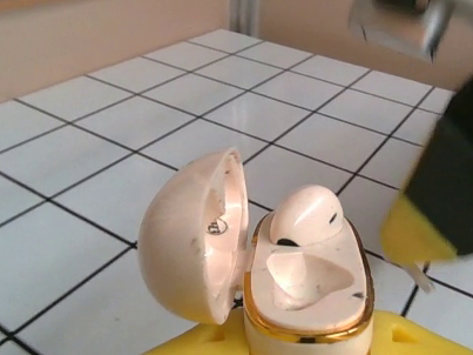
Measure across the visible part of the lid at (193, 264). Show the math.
True size ~ 2.8 cm
Edge pixels: (193, 161), (193, 321)
Size in the image = 321 - 161 = 160 px
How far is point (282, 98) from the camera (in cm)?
60.7
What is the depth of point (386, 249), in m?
0.215
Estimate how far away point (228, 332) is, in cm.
7.8
